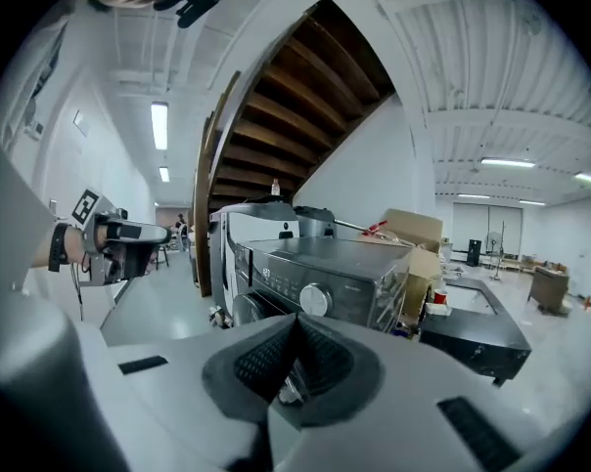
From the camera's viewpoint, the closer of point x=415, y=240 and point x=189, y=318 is point x=415, y=240.
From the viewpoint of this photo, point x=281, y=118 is 1120 mm away.
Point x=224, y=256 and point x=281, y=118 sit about 1243 mm from each other.
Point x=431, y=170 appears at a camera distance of 1518 mm.
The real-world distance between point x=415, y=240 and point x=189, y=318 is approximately 2239 mm.
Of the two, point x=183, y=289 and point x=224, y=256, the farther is point x=183, y=289.
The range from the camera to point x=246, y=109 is 990 mm.
